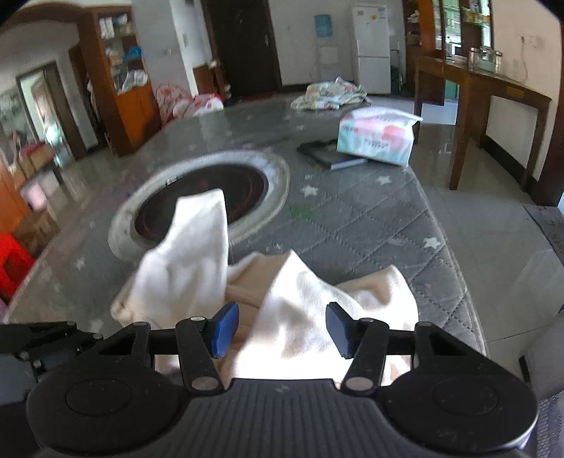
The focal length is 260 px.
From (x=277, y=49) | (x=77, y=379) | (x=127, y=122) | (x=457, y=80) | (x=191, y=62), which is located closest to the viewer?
(x=77, y=379)

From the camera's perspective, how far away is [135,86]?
2.617 metres

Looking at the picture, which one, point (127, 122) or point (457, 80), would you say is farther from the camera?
point (127, 122)

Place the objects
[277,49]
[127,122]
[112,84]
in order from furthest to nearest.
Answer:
[277,49] > [127,122] > [112,84]

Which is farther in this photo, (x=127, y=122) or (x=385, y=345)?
(x=127, y=122)

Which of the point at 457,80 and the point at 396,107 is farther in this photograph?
the point at 396,107

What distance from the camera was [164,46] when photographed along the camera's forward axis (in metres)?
2.511

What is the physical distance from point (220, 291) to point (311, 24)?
14.114 feet

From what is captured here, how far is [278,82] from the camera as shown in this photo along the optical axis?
12.051 ft

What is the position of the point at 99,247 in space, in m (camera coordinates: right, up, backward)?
(-0.293, -0.006, -0.349)

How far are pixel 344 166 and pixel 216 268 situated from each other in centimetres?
27.2

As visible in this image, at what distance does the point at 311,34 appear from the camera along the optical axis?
2.993 metres

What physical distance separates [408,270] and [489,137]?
2428 millimetres

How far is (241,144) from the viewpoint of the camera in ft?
1.773

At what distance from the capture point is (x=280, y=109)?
712mm

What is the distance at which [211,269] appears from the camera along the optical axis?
0.226m

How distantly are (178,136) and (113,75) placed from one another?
2994mm

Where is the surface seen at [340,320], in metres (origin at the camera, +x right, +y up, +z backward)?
(0.023, -0.030, -0.099)

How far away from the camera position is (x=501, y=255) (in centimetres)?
98.2

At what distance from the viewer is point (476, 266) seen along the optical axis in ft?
3.212

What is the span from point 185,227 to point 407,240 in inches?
11.07

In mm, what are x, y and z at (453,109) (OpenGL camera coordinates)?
(2323, 1824, -2621)

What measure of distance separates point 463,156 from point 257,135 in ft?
4.507
